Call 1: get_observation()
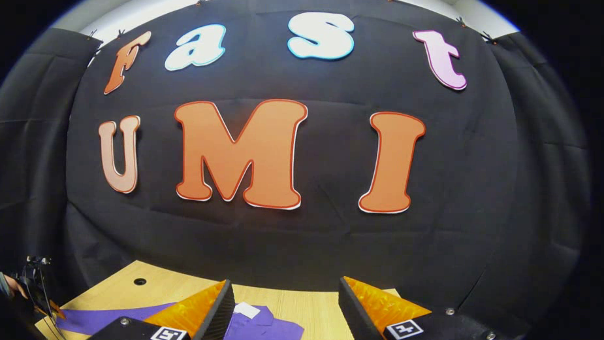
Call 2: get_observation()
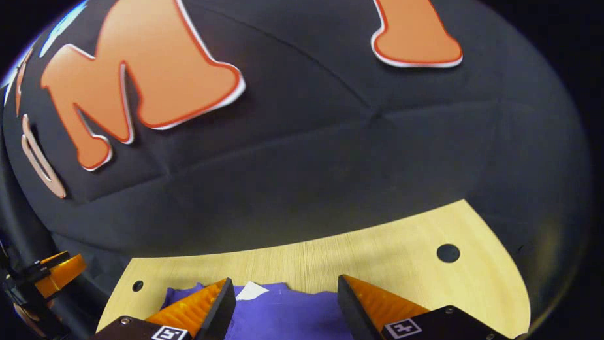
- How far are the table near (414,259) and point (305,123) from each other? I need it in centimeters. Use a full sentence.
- The 3D distance between the table near (414,259) and point (305,123) comes to 34.8 centimetres.
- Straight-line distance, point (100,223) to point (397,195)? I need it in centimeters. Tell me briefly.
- Point (100,223) and point (397,195) sit about 72.5 centimetres from each other.
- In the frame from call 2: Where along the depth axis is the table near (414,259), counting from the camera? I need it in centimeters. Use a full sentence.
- From the look of it, the table near (414,259) is 33.5 centimetres from the camera.
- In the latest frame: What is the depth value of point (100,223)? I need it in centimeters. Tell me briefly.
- Point (100,223) sits 34.2 centimetres from the camera.
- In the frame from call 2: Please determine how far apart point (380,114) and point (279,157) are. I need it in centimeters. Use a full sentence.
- Taking depth into account, point (380,114) and point (279,157) are 15.0 centimetres apart.
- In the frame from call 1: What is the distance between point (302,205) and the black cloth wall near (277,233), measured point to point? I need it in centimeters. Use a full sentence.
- The vector from point (302,205) to the black cloth wall near (277,233) has a length of 11.8 centimetres.
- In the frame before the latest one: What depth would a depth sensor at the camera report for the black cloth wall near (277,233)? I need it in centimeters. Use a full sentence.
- Seen from the camera, the black cloth wall near (277,233) lies at a depth of 54.4 centimetres.
